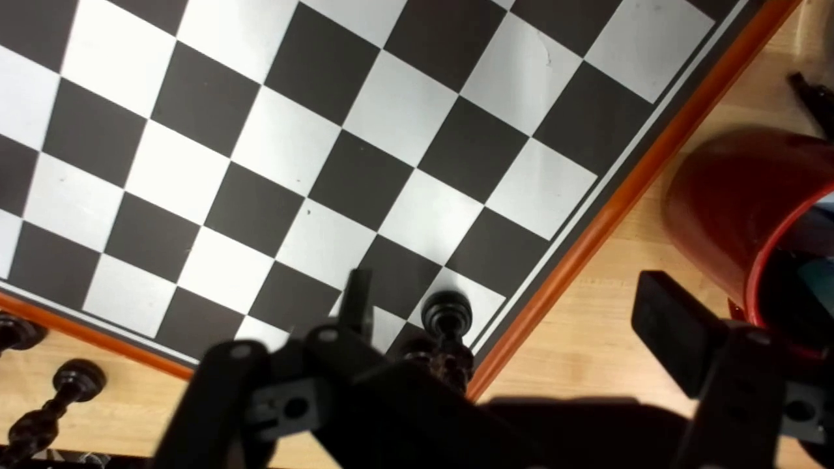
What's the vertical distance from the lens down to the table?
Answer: 0.243 m
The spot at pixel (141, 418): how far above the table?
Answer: 0.000 m
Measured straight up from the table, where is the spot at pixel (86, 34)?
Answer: 0.022 m
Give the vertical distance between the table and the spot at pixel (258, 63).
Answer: 0.021 m
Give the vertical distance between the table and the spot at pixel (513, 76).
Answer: 0.020 m
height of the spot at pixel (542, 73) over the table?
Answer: 0.020 m
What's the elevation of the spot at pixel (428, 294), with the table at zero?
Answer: 0.020 m
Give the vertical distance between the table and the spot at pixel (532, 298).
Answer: 0.018 m
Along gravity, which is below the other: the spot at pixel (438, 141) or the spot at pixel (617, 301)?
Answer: the spot at pixel (617, 301)
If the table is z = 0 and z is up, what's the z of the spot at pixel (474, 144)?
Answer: 0.020 m
